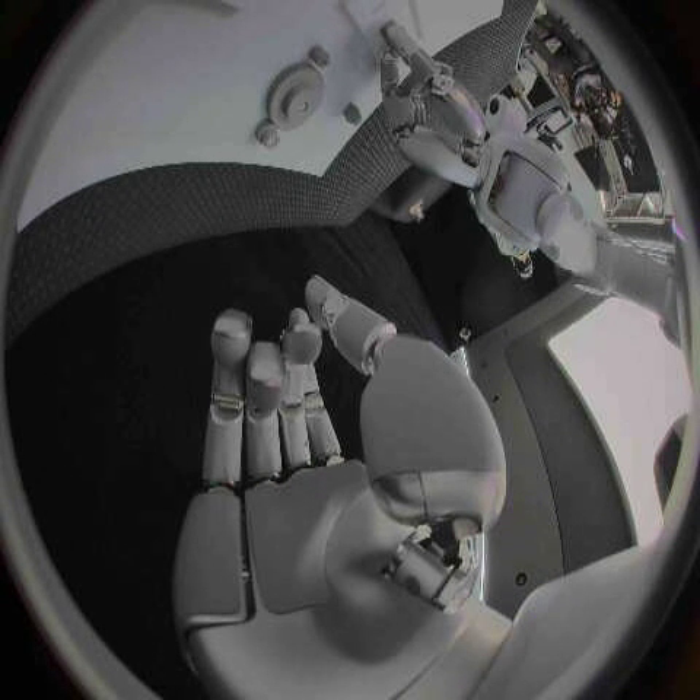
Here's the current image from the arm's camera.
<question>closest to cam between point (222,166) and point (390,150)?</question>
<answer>Point (222,166).</answer>
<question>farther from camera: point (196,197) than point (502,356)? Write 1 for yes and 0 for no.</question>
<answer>0</answer>
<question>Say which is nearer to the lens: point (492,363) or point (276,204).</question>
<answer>Point (276,204).</answer>
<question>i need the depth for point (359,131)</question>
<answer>24.7 centimeters or so.</answer>
